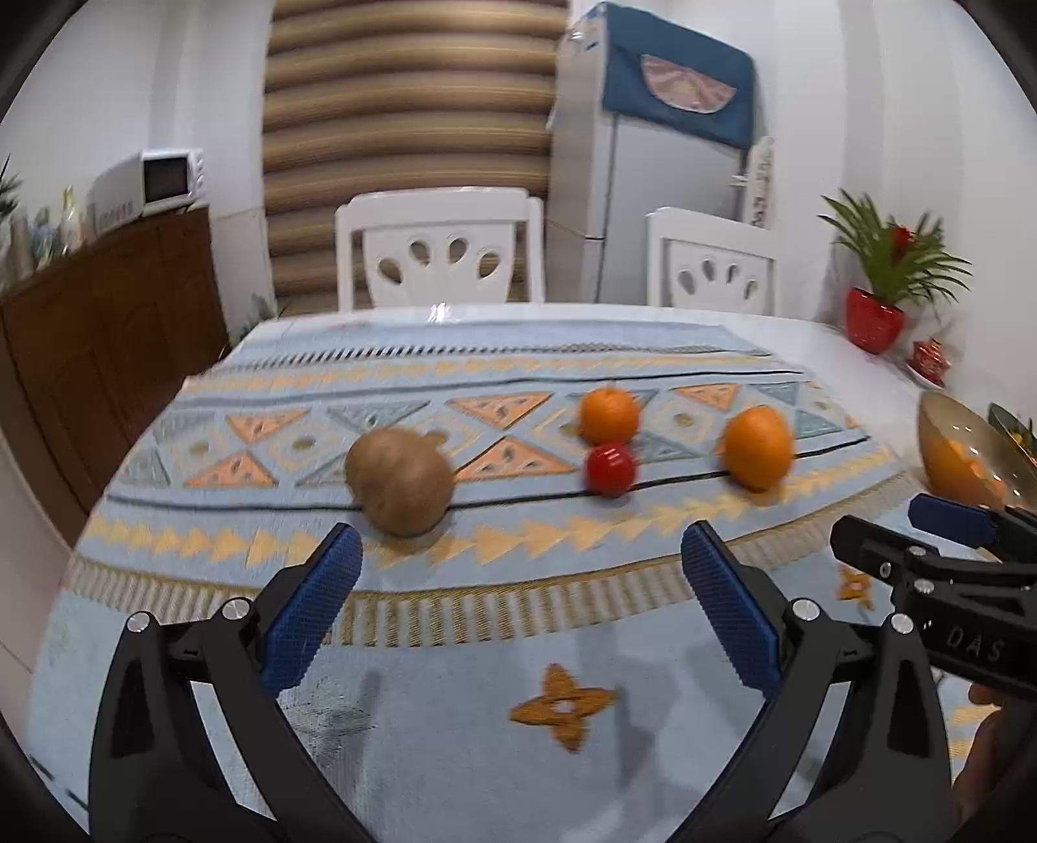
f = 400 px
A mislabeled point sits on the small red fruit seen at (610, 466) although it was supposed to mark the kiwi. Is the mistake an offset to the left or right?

Right

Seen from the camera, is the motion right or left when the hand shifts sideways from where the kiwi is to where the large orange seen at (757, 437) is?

Right

